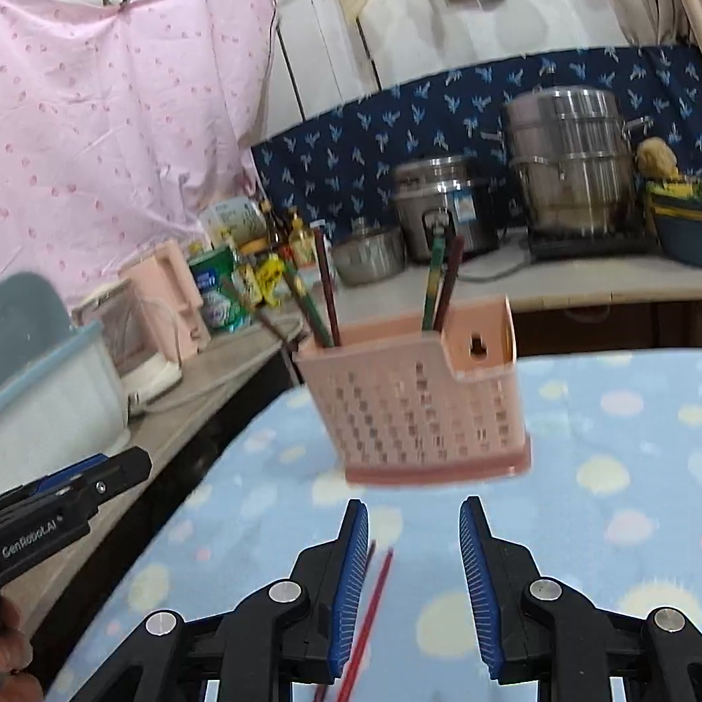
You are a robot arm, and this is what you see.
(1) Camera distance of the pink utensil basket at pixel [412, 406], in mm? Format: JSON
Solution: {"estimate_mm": 345}
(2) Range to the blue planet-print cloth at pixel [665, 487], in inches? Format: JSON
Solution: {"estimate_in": 11.6}
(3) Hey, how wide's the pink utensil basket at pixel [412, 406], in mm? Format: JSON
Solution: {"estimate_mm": 177}
